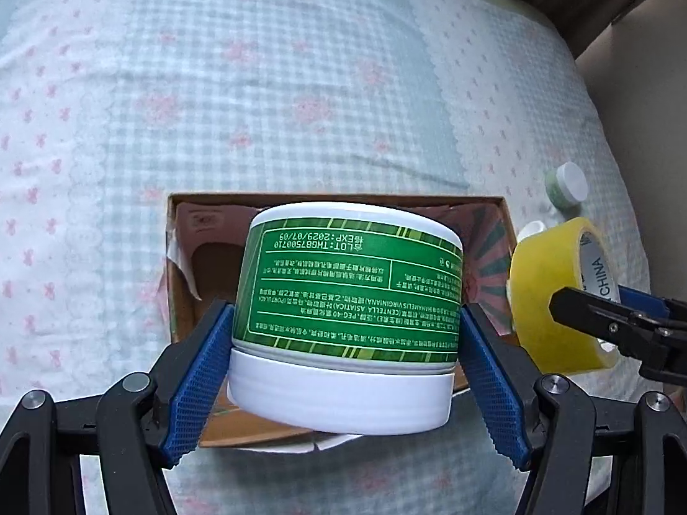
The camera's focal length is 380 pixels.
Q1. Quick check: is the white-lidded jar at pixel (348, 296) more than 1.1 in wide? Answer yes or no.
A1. yes

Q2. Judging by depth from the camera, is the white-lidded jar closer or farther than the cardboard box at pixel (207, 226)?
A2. closer

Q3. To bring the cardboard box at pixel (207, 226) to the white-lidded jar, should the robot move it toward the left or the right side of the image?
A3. right

